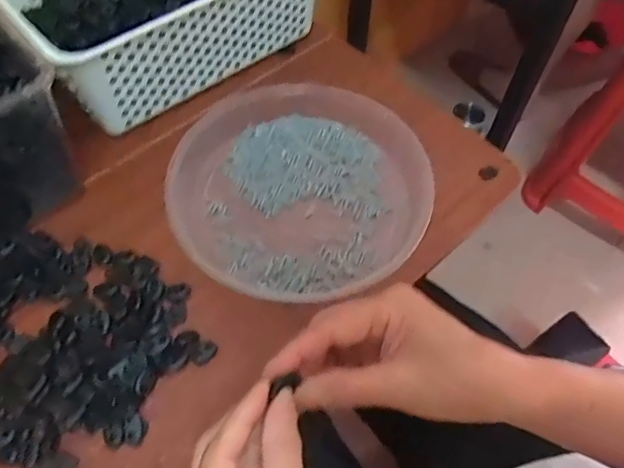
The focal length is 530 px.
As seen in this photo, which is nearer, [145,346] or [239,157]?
[145,346]

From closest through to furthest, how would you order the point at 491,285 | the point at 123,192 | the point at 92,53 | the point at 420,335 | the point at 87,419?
the point at 420,335 < the point at 87,419 < the point at 92,53 < the point at 123,192 < the point at 491,285

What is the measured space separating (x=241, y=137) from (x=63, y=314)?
0.769ft

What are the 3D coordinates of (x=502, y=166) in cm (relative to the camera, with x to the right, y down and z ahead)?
(18.9, -6.7, 52.0)

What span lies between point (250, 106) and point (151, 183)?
4.90 inches

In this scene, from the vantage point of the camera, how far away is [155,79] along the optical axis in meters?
0.516

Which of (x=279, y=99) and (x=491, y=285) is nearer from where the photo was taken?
(x=279, y=99)

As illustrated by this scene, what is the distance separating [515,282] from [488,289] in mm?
58

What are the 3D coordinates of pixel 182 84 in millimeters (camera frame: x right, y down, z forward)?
(-135, -155, 545)

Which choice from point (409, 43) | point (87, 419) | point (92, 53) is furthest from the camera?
point (409, 43)

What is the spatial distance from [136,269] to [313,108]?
23.6 centimetres

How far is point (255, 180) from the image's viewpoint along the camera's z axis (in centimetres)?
50.7

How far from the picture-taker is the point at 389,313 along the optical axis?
0.278m

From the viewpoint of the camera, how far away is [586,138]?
3.173ft

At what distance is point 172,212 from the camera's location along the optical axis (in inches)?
18.01

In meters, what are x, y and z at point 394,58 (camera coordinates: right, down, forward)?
(0.216, -0.461, 1.381)

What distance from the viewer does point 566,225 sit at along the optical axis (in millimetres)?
1122

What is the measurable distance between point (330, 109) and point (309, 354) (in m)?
0.316

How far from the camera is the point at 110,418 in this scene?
0.392 metres

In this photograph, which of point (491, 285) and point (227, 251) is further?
point (491, 285)

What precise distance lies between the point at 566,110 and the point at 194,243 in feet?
3.868

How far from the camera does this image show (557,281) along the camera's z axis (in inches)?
43.06

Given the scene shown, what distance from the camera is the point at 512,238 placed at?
1.116 m
